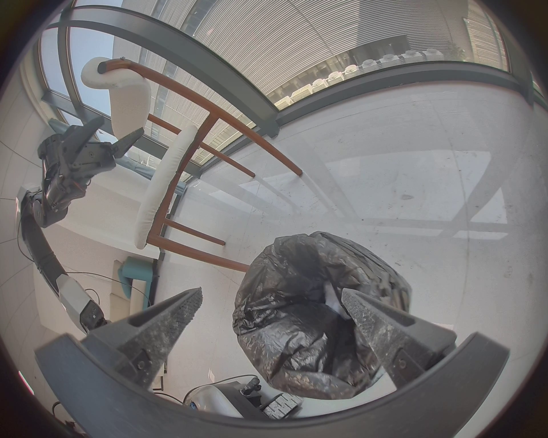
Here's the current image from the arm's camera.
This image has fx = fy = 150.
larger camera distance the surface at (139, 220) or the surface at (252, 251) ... The surface at (252, 251).
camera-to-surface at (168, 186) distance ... 29 centimetres.
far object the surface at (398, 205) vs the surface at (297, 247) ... The surface at (398, 205).
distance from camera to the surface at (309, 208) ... 50 centimetres.
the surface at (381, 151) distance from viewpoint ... 38 centimetres.
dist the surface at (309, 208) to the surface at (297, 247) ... 31 centimetres.
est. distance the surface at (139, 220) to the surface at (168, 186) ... 10 centimetres.
